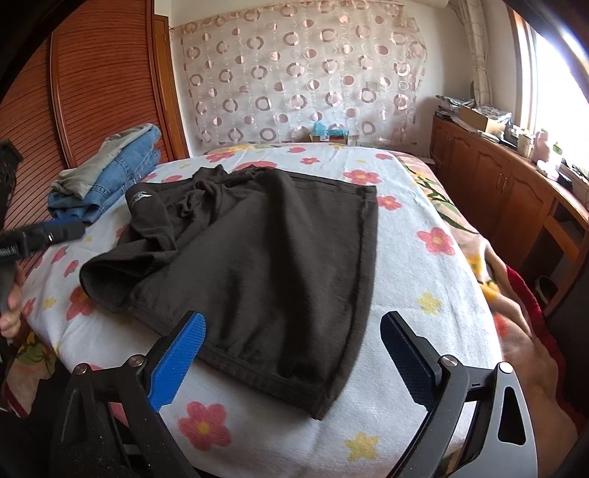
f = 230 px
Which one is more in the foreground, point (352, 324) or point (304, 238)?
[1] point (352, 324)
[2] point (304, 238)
1
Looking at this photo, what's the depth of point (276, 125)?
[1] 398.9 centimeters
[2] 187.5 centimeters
2
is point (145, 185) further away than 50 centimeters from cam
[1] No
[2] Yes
1
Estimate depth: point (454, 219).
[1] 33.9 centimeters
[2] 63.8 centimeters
2
